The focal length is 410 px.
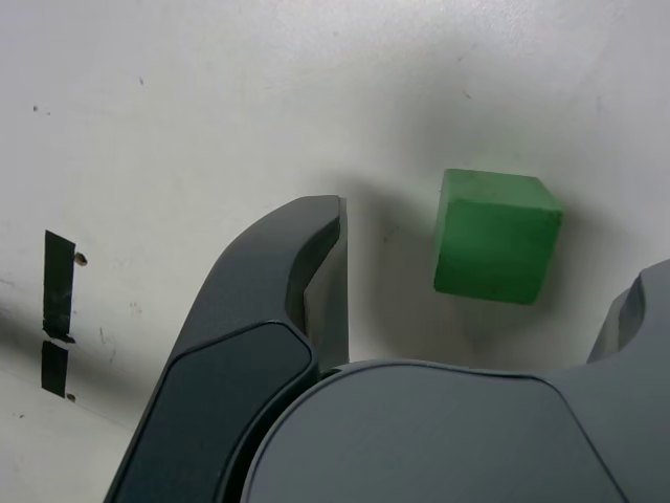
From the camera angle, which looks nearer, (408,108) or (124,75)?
(408,108)

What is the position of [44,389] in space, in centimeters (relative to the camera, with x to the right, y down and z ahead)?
(-23.2, 11.1, 32.6)

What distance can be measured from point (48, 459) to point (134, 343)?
0.21 metres

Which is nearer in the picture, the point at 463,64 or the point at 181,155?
the point at 463,64

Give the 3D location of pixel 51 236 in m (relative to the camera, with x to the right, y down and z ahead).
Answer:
(-0.170, -0.010, 0.246)

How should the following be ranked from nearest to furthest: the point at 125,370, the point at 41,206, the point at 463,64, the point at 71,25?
1. the point at 463,64
2. the point at 71,25
3. the point at 41,206
4. the point at 125,370

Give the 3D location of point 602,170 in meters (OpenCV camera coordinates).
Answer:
(0.110, -0.033, 0.164)

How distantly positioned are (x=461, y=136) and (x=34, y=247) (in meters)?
0.26

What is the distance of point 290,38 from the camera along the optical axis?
167mm

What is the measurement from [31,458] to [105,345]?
20.3 centimetres

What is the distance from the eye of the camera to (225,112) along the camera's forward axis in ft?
0.61

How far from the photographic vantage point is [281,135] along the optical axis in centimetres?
18.6

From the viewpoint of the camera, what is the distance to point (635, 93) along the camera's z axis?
149 millimetres

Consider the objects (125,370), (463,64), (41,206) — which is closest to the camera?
(463,64)

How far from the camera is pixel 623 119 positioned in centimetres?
15.4

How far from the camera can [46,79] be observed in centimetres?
19.8

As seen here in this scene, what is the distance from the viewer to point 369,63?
165 millimetres

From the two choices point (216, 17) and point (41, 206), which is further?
point (41, 206)

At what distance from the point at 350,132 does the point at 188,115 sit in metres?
0.08

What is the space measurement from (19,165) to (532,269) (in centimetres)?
26.3

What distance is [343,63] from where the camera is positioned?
16.7cm

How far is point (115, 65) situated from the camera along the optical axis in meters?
0.19

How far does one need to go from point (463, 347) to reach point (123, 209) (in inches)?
7.91
